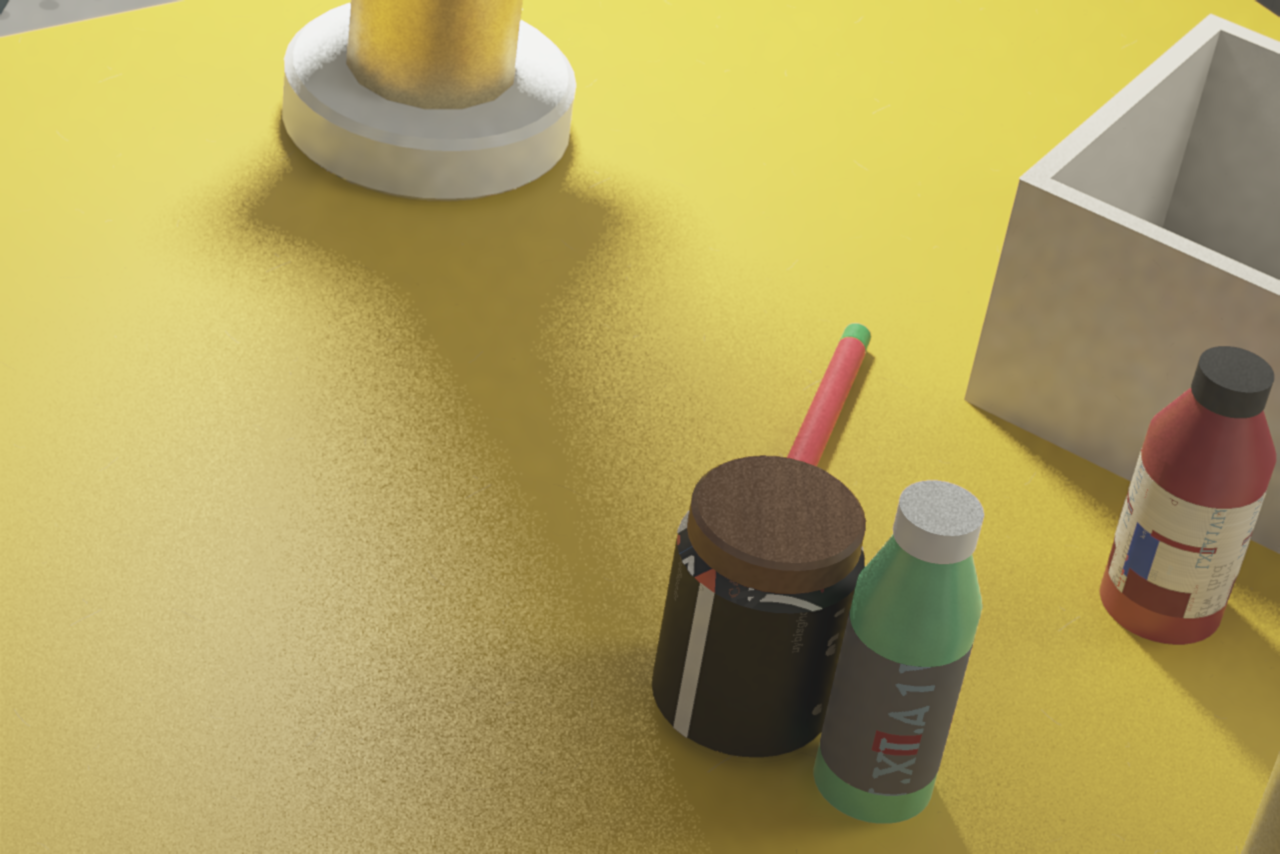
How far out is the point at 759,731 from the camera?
3.340ft

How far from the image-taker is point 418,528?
111.5 centimetres

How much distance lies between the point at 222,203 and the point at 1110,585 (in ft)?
1.495

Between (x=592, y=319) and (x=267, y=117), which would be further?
(x=267, y=117)

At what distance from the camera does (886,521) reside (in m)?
1.157

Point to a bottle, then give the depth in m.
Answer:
[1193, 502], 1.073 m

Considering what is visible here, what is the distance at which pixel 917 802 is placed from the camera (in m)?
1.016

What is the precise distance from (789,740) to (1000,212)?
16.64 inches

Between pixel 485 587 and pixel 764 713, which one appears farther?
pixel 485 587

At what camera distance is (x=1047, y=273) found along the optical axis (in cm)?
117.4

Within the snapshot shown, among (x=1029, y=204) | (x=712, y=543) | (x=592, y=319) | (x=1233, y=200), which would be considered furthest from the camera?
(x=1233, y=200)

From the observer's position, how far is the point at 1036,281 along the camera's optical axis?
1179 millimetres

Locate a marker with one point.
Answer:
[831, 394]

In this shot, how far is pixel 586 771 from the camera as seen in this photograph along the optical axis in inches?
40.08

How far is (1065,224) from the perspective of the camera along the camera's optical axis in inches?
45.56

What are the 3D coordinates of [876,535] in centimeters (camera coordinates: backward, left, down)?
(-114.9, -10.0, 4.6)

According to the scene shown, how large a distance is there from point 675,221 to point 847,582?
14.32 inches

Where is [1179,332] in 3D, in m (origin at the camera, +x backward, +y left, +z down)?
(-1.150, -0.228, -0.040)

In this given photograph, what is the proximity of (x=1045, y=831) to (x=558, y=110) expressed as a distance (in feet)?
1.537
